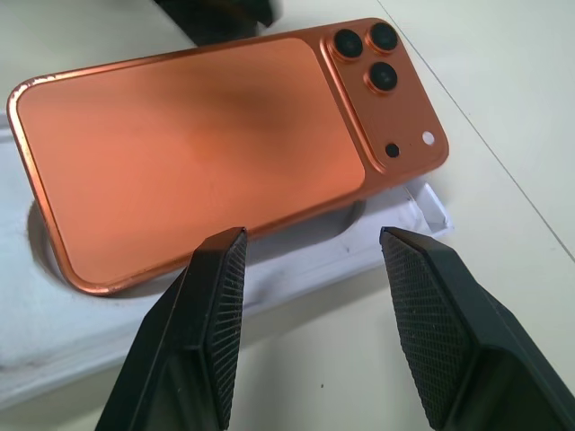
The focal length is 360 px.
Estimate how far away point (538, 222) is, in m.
0.20
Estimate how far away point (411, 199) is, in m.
0.18
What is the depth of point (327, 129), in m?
0.15
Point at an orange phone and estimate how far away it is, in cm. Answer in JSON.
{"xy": [156, 153], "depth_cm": 12.2}
